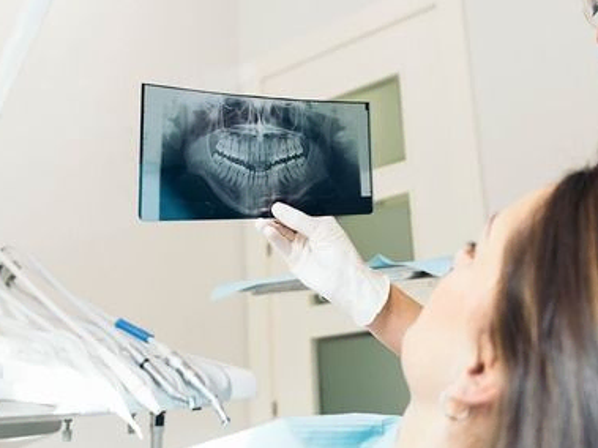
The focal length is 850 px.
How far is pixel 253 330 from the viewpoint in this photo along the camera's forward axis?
8.31 ft

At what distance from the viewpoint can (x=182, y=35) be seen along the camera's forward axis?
2.60 metres

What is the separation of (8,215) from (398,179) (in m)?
0.99

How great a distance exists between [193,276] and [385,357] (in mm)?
602

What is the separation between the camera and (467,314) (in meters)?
0.76

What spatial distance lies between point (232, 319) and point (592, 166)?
190cm

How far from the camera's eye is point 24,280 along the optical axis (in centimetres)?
146

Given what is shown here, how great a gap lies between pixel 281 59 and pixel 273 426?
1984 mm

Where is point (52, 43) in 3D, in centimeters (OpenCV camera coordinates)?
(-65, -47, 223)

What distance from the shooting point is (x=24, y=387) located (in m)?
1.23

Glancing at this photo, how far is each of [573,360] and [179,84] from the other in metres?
2.05

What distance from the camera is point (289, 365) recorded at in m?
2.43

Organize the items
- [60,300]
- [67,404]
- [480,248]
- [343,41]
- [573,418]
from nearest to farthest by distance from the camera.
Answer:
1. [573,418]
2. [480,248]
3. [67,404]
4. [60,300]
5. [343,41]

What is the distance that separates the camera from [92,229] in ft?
7.25

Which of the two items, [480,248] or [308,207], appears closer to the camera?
[480,248]

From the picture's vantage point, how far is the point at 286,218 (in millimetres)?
1268

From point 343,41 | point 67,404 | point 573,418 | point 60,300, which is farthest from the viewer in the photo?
point 343,41

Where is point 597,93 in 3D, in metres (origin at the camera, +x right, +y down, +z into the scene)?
(0.65, -0.29, 1.87)

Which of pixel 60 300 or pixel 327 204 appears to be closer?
pixel 327 204

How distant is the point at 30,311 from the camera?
4.81 ft

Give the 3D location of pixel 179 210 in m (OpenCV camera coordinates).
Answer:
(-0.17, -0.02, 1.18)

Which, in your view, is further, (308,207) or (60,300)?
(60,300)

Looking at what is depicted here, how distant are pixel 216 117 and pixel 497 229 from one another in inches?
21.1
